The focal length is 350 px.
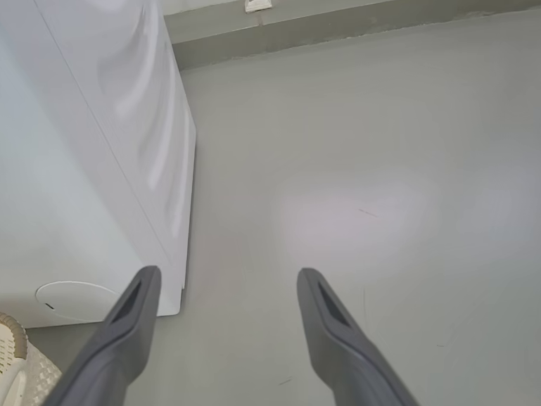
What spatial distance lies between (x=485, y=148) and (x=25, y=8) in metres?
0.585

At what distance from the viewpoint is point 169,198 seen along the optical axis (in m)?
0.423

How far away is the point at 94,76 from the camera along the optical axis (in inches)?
10.22

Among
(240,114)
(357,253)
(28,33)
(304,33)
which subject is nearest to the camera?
(28,33)

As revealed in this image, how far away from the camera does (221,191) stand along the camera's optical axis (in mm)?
563

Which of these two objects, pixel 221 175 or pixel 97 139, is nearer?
pixel 97 139

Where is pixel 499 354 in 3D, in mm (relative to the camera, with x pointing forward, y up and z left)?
(355, -147, -220)

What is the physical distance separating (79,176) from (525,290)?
1.484 feet

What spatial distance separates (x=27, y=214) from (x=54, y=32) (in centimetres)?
13.7

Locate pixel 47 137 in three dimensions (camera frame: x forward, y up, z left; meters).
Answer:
(0.203, 0.042, 0.141)

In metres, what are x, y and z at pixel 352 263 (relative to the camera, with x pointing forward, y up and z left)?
(0.444, -0.076, -0.101)

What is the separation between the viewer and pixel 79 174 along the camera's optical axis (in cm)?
22.6

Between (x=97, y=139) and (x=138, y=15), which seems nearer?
(x=97, y=139)

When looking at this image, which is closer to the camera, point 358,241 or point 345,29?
point 358,241

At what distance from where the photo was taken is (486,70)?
27.30 inches

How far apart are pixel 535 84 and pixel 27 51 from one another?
750 mm

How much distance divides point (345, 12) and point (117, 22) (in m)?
0.651

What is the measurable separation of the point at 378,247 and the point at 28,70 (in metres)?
0.409

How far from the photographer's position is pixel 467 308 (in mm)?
391

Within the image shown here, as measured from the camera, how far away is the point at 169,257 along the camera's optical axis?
38.8cm

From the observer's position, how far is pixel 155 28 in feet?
1.553

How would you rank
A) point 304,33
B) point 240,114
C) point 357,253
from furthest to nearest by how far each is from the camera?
point 304,33 → point 240,114 → point 357,253

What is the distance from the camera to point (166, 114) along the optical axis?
45.6cm
